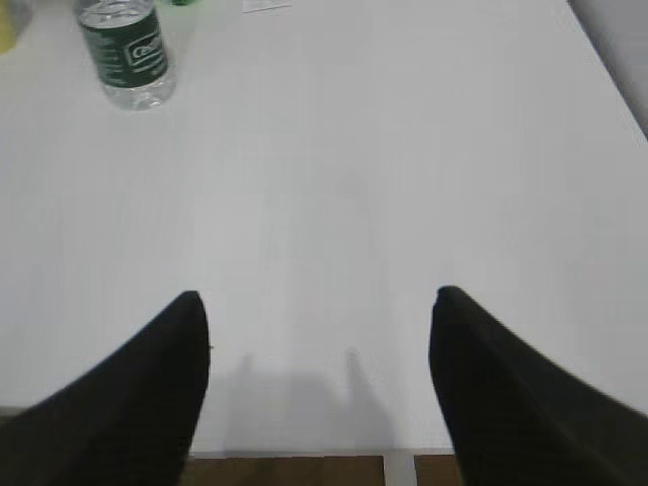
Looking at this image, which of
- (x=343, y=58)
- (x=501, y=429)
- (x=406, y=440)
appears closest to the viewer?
(x=501, y=429)

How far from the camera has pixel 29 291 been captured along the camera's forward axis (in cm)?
29.8

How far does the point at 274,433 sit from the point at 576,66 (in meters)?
0.377

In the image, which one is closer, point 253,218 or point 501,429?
point 501,429

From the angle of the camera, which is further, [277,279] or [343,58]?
[343,58]

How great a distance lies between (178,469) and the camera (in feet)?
0.331

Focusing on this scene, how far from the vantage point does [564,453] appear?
0.061 metres

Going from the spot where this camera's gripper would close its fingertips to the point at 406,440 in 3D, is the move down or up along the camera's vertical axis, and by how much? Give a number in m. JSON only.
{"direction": "down", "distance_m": 0.083}

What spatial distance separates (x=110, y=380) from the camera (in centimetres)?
8.0

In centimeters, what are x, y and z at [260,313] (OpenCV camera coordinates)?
(-3.8, 5.2, 29.0)

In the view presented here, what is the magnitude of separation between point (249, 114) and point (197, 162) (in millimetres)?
60

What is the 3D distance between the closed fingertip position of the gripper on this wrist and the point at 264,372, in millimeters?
162

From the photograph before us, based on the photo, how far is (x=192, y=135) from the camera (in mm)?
374

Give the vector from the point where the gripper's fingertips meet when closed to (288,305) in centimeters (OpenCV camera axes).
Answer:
(-2.1, 2.2, 17.2)

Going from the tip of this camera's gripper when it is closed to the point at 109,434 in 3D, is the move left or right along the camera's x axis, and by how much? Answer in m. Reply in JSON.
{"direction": "left", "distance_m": 0.028}

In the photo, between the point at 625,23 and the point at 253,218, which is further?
the point at 625,23

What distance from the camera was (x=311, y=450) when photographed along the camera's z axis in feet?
0.813

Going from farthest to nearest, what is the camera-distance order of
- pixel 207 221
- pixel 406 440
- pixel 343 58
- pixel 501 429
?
1. pixel 343 58
2. pixel 207 221
3. pixel 406 440
4. pixel 501 429

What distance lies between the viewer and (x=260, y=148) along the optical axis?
367 millimetres

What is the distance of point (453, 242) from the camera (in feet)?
1.047

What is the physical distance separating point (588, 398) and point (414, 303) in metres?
0.221

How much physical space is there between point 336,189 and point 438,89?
0.134 metres

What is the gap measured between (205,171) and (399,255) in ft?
0.490

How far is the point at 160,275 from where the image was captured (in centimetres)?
30.4

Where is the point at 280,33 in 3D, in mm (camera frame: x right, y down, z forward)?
(-41, -171, 448)

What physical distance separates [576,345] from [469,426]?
21.7 centimetres

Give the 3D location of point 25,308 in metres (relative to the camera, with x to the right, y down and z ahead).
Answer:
(-0.175, 0.049, 0.292)
